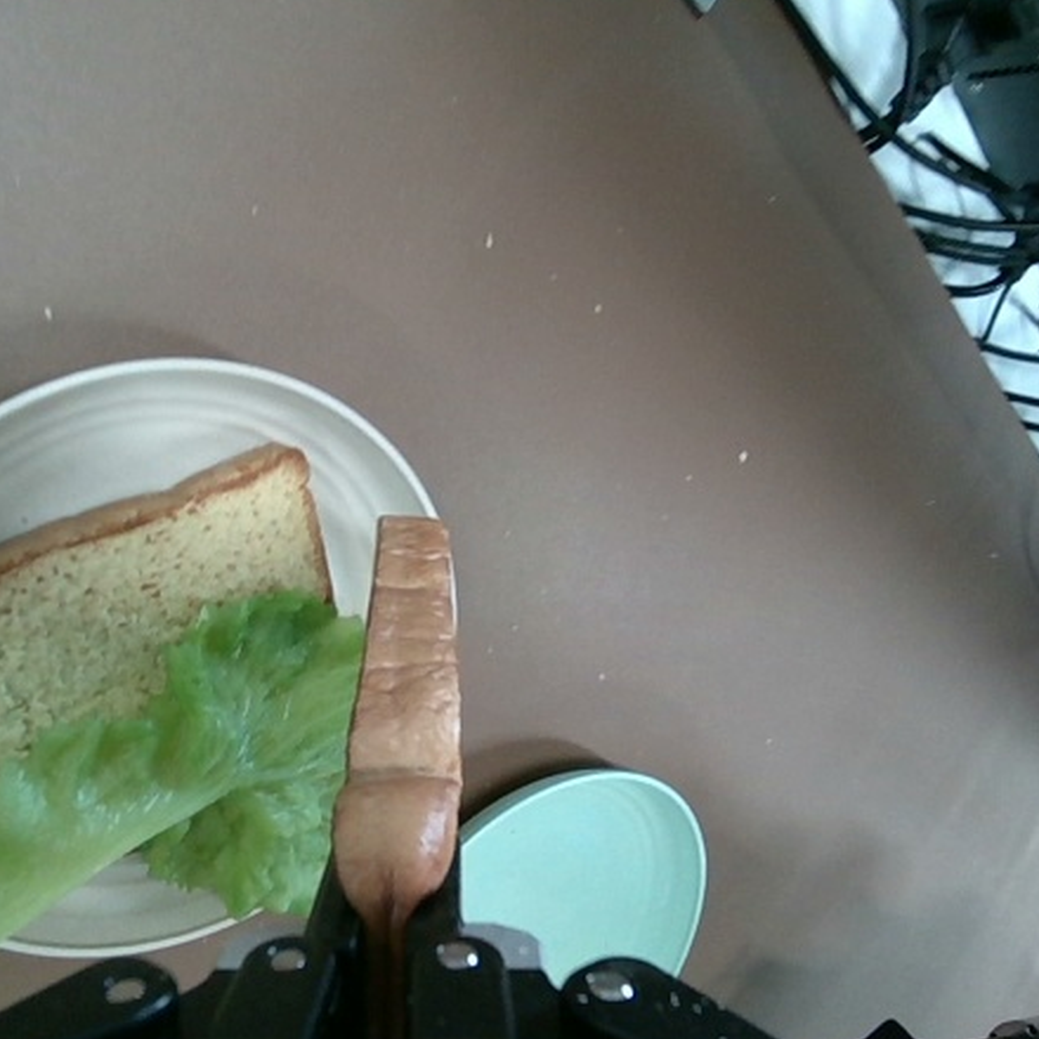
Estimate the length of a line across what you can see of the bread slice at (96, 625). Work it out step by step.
Physical size ≈ 6.2 cm
Opposite edges: (32, 532), (148, 699)
Size in the image = √((148 - 32)² + (699 - 532)²) = 203 px
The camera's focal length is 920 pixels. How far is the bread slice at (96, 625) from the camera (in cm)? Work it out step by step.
Depth = focal length · physical size / size in the image = 920 · 6.2 / 203 = 28.1 cm
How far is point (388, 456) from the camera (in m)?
0.31
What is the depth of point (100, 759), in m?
0.26
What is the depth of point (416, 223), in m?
0.32
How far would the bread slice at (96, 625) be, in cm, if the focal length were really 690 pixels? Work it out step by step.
Depth = focal length · physical size / size in the image = 690 · 6.2 / 203 = 21.1 cm
